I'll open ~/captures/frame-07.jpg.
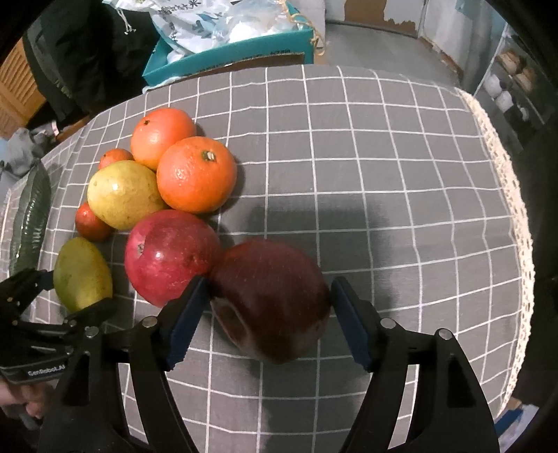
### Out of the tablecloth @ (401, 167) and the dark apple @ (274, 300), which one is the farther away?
The tablecloth.

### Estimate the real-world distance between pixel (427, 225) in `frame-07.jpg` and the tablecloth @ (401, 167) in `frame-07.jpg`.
57 millimeters.

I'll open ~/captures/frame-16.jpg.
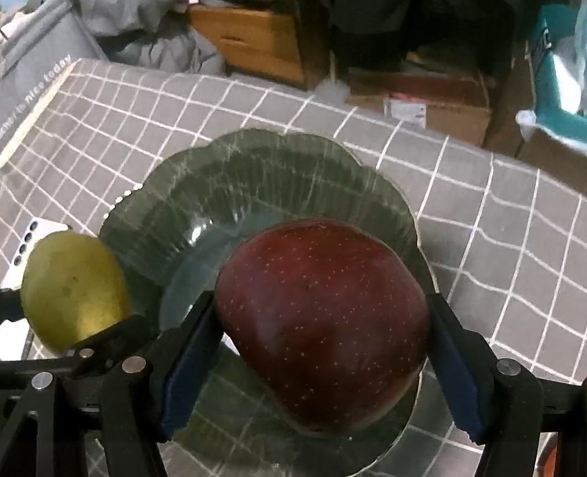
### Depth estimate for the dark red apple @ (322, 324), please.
83 millimeters.

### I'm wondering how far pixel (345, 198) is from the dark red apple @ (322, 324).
133 millimeters.

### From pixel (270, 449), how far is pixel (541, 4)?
592 millimeters.

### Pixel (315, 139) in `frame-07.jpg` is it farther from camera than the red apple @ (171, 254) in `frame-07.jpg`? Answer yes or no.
Yes.

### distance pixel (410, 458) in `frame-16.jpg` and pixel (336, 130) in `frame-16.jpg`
235 millimeters.

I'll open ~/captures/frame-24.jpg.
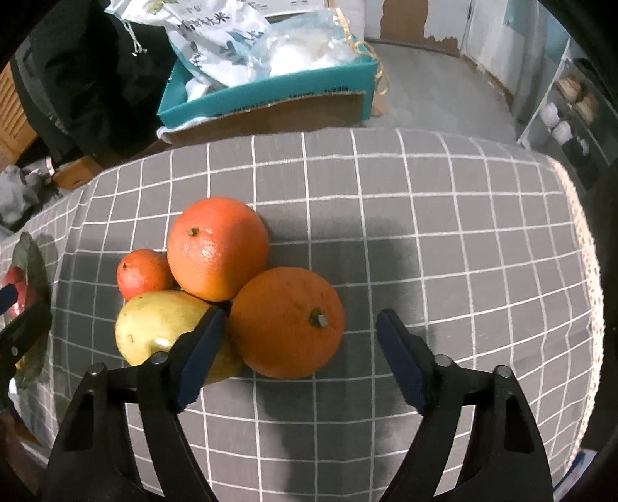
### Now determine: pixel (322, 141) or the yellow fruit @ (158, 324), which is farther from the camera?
Pixel (322, 141).

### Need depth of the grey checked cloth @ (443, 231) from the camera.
158 millimeters.

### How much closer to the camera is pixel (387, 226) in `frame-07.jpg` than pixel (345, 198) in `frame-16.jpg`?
53 millimeters.

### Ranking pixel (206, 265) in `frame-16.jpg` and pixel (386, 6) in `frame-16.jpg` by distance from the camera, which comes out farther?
Pixel (386, 6) in `frame-16.jpg`.

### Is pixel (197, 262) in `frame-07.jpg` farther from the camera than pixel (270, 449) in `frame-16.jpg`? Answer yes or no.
No.

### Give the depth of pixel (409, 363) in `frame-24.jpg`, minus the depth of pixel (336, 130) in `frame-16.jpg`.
-184 millimeters.

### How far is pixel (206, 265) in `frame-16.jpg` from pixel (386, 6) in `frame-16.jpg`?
384 millimeters.

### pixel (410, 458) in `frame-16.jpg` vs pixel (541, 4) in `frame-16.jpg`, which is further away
Pixel (541, 4) in `frame-16.jpg`.

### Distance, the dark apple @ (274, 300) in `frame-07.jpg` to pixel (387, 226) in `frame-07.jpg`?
118 millimeters.

